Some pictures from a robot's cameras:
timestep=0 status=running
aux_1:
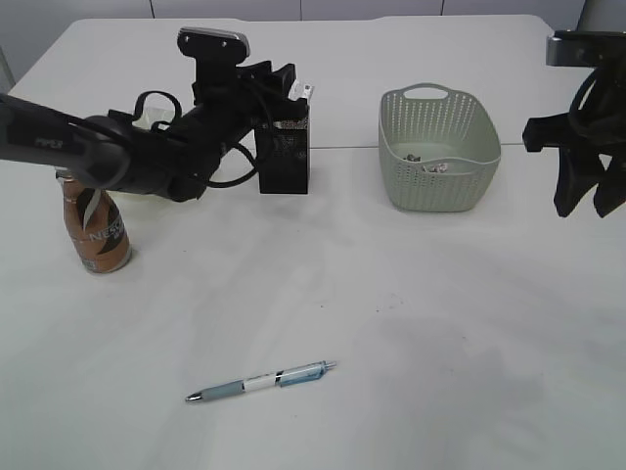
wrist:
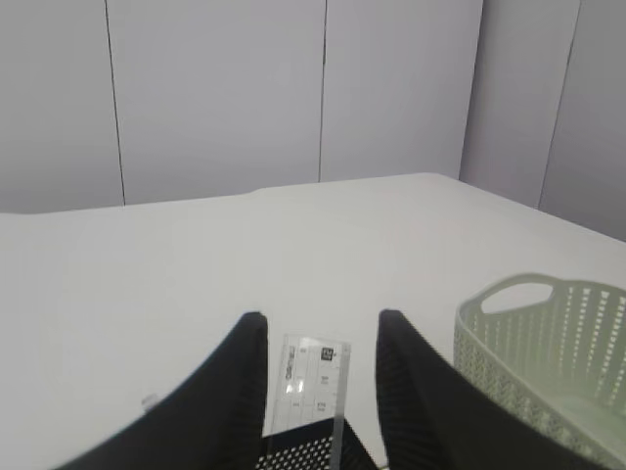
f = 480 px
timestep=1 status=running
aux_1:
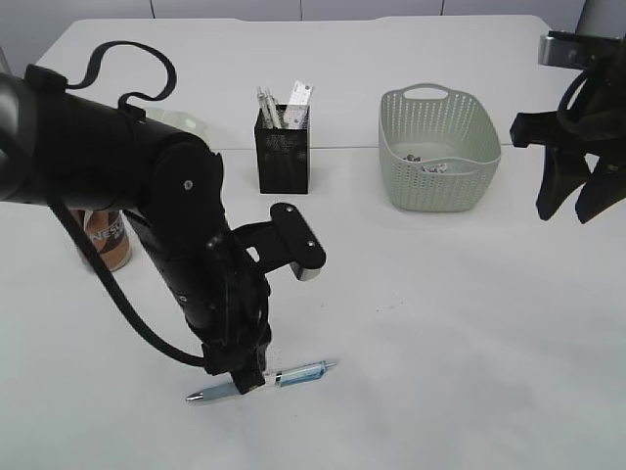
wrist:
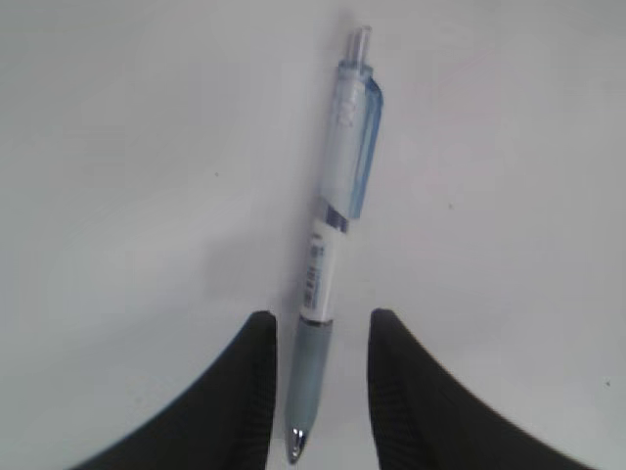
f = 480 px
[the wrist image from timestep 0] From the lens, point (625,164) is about 89.5 centimetres away.
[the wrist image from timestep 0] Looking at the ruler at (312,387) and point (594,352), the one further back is point (594,352).
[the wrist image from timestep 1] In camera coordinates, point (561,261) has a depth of 16.4 centimetres.
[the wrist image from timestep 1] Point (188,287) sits 16.4 centimetres from the camera.
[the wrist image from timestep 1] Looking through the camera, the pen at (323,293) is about 15.6 centimetres away.
